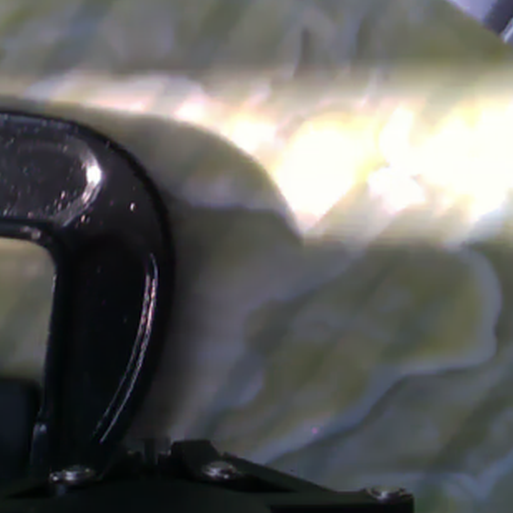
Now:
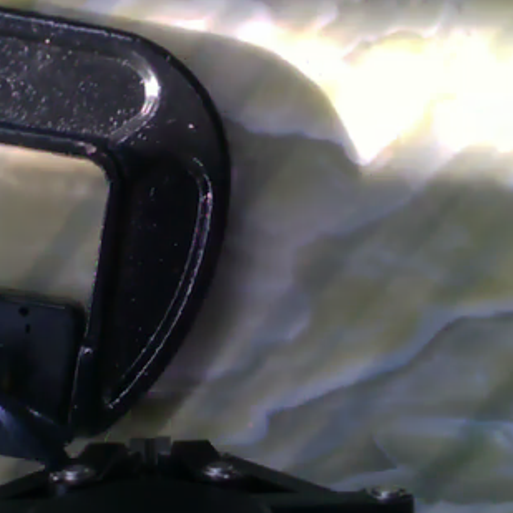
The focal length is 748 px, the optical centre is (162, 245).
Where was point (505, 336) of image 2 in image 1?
[452, 391]
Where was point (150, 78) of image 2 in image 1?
[91, 162]
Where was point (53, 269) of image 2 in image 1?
[8, 347]
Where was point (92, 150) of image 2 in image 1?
[37, 234]
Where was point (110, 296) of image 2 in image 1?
[63, 373]
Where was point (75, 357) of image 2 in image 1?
[30, 436]
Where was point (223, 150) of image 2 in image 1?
[165, 228]
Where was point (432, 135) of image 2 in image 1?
[368, 202]
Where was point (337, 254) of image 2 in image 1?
[285, 320]
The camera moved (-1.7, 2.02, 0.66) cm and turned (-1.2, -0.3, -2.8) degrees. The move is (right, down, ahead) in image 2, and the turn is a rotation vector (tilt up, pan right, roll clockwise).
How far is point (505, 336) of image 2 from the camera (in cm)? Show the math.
In image 1: (452, 391)
Lens distortion: small
Corrected for the turn = (452, 391) rotated by (1.2, 0.3, 2.8) degrees = (448, 389)
Parallax in x = 448 - 505 = -57 px
Pixels from centre = 448 - 162 = 286 px
Depth = (focal length × move right - pixels from centre × move ahead) / parallax = (748 × (-1.7) - 286 × 0.66) / (-57) = (-1271.6 - 188.76) / (-57) = -1460.36 / (-57) = 25.6 cm
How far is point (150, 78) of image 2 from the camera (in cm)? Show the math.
In image 1: (91, 162)
Lens distortion: small
Corrected for the turn = (91, 162) rotated by (1.2, 0.3, 2.8) degrees = (99, 143)
Parallax in y = 143 - 78 = 65 px
Pixels from centre = 143 - 245 = -102 px
Depth = (focal length × move down - pixels from centre × move ahead) / parallax = (748 × 2.02 - (-102) × 0.66) / 65 = (1510.96 - (-67.32)) / 65 = 1578.28 / 65 = 24.3 cm
